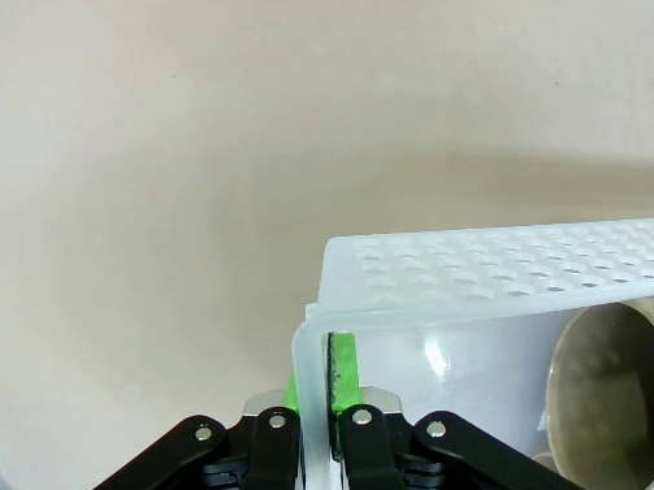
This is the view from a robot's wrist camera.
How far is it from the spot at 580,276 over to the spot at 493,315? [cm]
Somewhere around 3.2 centimeters.

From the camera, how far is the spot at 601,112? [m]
Estimated at 0.190 meters.

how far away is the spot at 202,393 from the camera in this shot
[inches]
It's 11.5 inches away.

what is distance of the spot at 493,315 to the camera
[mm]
About 110 millimeters.

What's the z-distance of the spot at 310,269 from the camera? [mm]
Maybe 245 millimeters.

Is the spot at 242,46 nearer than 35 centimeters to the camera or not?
Yes

